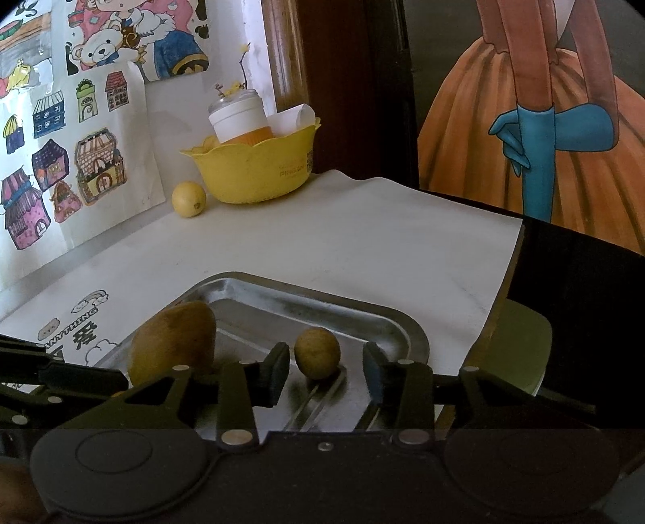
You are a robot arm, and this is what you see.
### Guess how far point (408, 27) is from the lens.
~42.7 cm

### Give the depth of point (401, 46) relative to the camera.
~46.6 cm

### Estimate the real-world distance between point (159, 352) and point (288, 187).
~32.1 cm

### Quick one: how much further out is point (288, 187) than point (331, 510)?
~37.6 cm

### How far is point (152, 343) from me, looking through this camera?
~14.4 cm

